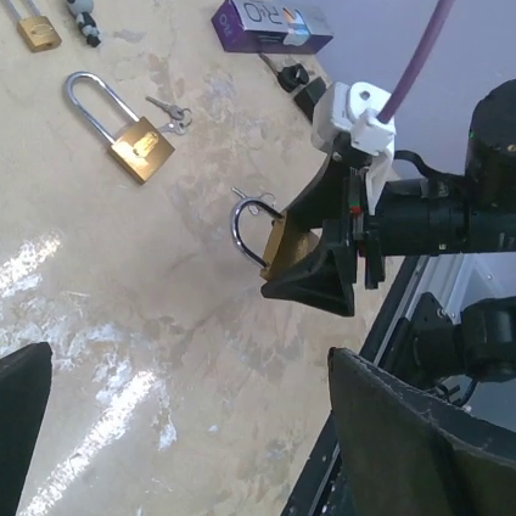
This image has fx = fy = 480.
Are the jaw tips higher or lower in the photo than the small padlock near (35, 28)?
lower
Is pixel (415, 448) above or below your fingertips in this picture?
below
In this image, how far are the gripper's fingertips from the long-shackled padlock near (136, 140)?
343 millimeters
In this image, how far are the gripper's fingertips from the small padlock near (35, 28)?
399 millimeters
